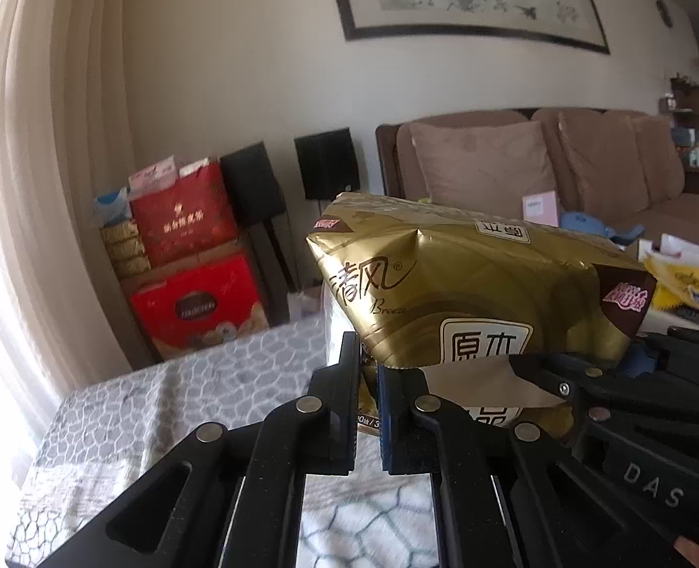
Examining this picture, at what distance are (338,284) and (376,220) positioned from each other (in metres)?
0.023

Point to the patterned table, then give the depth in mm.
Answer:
[187,393], 371 mm

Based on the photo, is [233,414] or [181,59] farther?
[181,59]

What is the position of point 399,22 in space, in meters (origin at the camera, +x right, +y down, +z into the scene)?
(0.187, -1.045, 0.966)

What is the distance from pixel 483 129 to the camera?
3.154 ft

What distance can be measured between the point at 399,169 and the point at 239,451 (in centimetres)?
115.3

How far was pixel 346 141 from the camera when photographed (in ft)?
3.163

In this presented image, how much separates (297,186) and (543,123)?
3.373 feet

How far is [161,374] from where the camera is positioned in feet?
1.342

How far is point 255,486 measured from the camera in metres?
0.052

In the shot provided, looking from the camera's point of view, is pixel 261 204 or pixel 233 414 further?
pixel 261 204

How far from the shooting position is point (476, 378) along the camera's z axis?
108 millimetres

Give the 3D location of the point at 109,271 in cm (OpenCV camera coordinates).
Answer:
(-64.6, -1.8, 68.7)

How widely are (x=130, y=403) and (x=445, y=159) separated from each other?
39.76 inches

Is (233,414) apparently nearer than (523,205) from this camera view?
Yes

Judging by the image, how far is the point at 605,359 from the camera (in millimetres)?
94

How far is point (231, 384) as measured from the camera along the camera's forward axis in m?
0.375

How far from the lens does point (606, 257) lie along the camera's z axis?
0.085 meters
